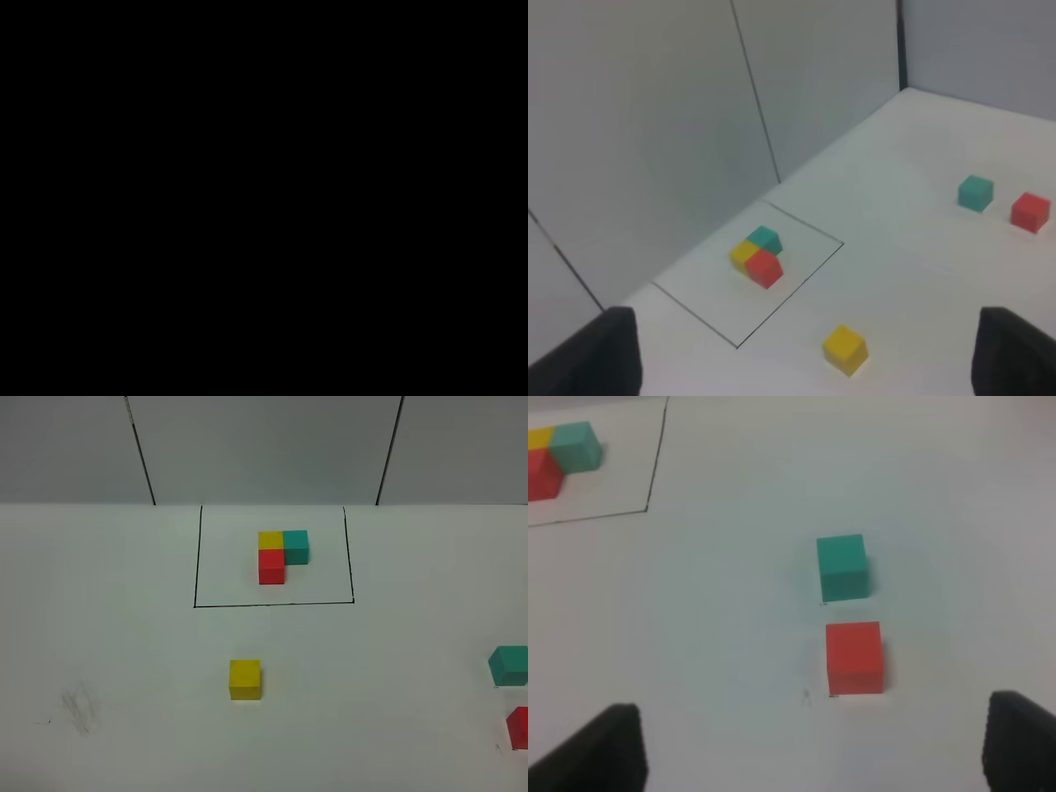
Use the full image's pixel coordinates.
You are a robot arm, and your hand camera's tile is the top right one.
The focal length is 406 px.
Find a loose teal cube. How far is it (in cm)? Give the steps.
Position in the image: (975, 192)
Edges: (959, 188), (992, 199)
Apparent size = √((992 − 959)² + (199 − 188)²) = 35 px
Actual size ≈ 5.6 cm
Depth = focal length × actual size / apparent size = 406 × 5.6 / 35 = 65.0 cm
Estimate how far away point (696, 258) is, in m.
0.765
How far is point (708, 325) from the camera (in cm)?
65.0
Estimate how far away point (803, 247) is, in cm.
70.6
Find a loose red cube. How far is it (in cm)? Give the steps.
Position in the image: (1031, 211)
Edges: (1023, 228), (1037, 195)
Apparent size = √((1037 − 1023)² + (228 − 195)²) = 36 px
Actual size ≈ 5.2 cm
Depth = focal length × actual size / apparent size = 406 × 5.2 / 36 = 58.6 cm
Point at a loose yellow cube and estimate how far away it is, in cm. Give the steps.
Position in the image: (845, 349)
Edges: (830, 334), (861, 365)
Apparent size = √((861 − 830)² + (365 − 334)²) = 44 px
Actual size ≈ 5.4 cm
Depth = focal length × actual size / apparent size = 406 × 5.4 / 44 = 49.8 cm
